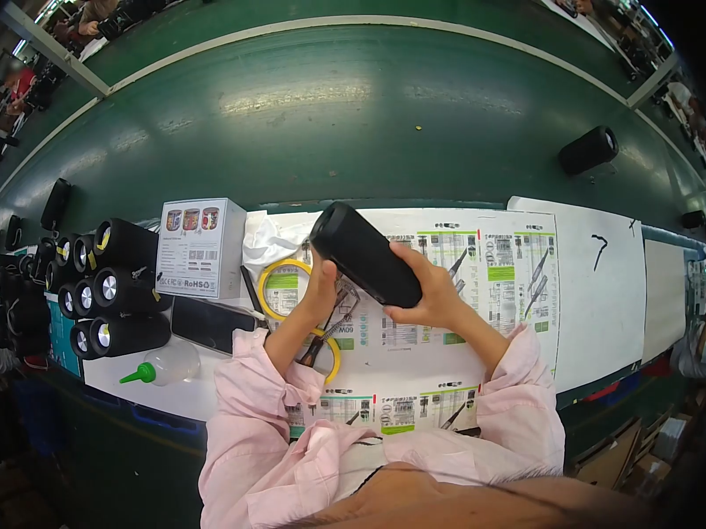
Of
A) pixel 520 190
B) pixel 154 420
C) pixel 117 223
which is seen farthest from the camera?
pixel 154 420

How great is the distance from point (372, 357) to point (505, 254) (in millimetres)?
276

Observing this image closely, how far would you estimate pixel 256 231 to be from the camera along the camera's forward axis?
400mm

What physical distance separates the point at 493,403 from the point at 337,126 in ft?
1.721

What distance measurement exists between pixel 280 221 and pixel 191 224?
0.139 m

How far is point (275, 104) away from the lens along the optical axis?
449mm

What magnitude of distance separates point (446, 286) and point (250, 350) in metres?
0.275

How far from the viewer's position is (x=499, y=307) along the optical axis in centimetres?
39.6

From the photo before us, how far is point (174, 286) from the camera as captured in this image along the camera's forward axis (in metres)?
0.329

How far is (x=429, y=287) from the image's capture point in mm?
318

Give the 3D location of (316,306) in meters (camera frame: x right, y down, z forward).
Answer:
(-0.043, 0.051, 0.321)

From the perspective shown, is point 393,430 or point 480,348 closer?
point 480,348

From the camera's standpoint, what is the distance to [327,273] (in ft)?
0.948

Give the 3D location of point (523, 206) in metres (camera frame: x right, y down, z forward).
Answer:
(0.306, -0.104, 0.406)

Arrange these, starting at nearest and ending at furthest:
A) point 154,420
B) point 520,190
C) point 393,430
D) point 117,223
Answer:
point 117,223 < point 393,430 < point 520,190 < point 154,420

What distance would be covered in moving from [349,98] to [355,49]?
0.177 meters

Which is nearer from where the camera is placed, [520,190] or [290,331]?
[290,331]

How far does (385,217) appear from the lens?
41.6 centimetres

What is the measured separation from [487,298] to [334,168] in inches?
12.93

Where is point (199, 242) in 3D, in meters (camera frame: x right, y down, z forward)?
(-0.213, -0.032, 0.334)

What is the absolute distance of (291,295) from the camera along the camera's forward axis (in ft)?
1.312

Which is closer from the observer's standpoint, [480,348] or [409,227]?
[480,348]

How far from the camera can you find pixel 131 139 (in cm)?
44.3
